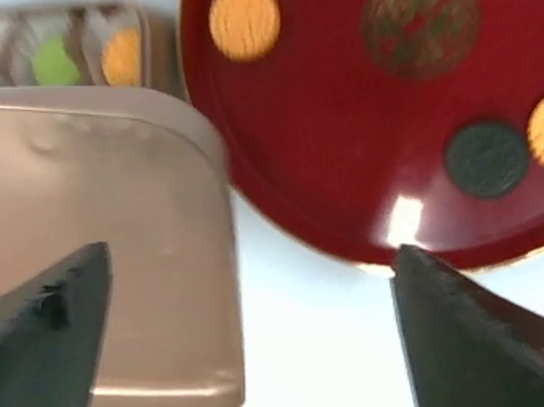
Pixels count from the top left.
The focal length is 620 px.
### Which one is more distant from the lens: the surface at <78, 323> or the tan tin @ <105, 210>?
the tan tin @ <105, 210>

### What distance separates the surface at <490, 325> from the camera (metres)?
0.095 m

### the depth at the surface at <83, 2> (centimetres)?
38.8 cm

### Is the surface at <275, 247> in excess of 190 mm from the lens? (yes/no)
yes

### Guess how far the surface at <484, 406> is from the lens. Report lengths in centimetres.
9.3 cm

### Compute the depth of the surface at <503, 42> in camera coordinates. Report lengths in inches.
14.2 in

